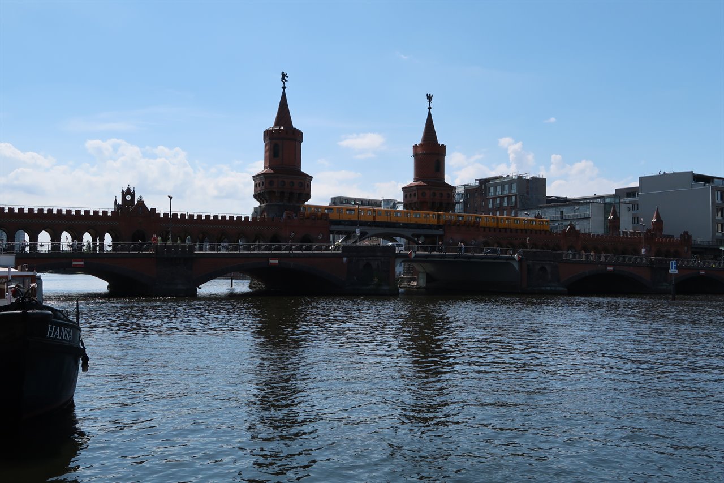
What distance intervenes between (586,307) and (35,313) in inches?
2250

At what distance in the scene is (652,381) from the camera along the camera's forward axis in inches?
1088

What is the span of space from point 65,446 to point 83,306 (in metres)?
42.7

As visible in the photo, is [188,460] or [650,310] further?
[650,310]

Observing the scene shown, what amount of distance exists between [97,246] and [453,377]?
162ft

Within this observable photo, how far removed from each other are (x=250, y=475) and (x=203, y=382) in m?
10.5

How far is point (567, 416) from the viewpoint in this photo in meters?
21.7

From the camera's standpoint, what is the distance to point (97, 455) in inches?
671

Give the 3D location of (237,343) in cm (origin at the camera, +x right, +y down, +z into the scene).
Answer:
(-694, 572, 3606)

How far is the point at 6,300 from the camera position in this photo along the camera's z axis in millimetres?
22844

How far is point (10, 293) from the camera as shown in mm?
22406

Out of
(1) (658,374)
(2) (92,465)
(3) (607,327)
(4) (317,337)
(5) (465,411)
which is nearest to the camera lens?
(2) (92,465)

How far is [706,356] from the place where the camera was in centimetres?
3462

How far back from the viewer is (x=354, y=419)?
20.8m

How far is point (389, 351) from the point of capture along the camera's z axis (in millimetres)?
34469

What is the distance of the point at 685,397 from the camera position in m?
24.8

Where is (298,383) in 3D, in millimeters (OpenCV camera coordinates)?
(-2548, 5712, 26078)

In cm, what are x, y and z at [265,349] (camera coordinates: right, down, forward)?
(-510, 572, 3416)

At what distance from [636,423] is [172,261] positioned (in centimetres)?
5372

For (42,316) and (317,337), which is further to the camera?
(317,337)

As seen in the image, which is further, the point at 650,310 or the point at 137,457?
the point at 650,310

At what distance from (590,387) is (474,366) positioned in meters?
5.78

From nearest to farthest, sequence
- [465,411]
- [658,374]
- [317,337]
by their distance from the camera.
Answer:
1. [465,411]
2. [658,374]
3. [317,337]
